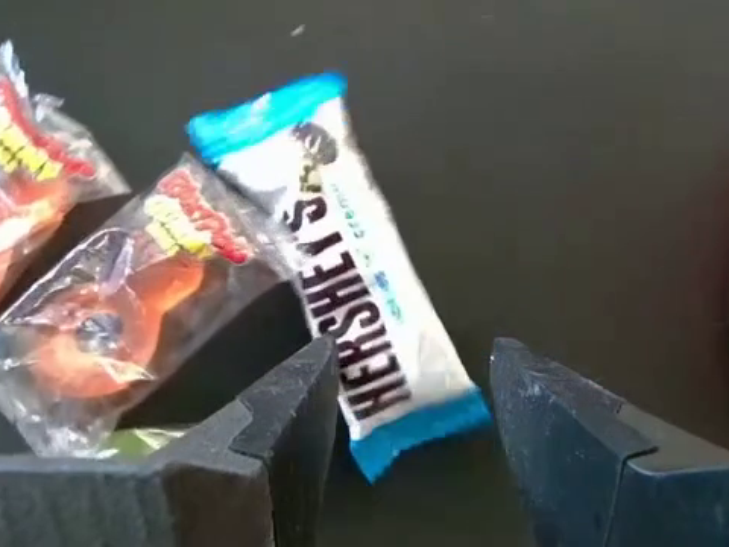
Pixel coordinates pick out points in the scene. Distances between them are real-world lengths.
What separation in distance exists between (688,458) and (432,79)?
4.26 inches

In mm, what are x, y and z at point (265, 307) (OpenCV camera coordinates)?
(-24, 8, 120)

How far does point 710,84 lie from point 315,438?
0.156 m

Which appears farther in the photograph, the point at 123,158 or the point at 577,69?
the point at 577,69

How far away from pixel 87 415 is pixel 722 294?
171 millimetres

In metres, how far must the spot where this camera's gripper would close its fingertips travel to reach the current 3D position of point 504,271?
0.040

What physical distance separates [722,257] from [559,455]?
10.7 centimetres

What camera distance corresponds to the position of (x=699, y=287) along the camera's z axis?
0.141 metres

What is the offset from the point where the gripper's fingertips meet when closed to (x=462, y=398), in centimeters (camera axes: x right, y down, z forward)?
(1.0, 0.9, 0.4)

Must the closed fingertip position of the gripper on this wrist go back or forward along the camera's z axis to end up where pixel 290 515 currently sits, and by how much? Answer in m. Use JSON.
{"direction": "back", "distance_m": 0.040}

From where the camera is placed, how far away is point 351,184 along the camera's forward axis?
0.111 metres

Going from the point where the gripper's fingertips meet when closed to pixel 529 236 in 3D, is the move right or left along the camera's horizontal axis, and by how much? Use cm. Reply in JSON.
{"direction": "right", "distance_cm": 3.3}

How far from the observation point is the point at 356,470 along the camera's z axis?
121 mm

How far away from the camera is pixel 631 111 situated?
0.466ft

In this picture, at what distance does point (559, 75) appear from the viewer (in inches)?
5.49

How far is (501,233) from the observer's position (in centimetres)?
13.3

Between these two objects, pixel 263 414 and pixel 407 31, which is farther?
pixel 407 31

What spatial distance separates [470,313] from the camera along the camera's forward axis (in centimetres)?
12.9

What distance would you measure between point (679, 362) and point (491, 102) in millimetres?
91

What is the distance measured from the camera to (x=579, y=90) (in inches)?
5.51

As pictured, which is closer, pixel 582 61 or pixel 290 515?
pixel 290 515

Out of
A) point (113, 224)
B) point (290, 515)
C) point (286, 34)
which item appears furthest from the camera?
point (286, 34)

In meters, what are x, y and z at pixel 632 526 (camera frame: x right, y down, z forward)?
(0.033, 0.031, 0.059)

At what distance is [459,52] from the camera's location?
0.135 meters

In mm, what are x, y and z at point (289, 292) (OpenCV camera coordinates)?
(-18, 5, 121)

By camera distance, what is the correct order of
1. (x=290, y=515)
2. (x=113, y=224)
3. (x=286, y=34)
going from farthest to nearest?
(x=286, y=34), (x=113, y=224), (x=290, y=515)

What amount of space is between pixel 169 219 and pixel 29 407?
4.8 cm
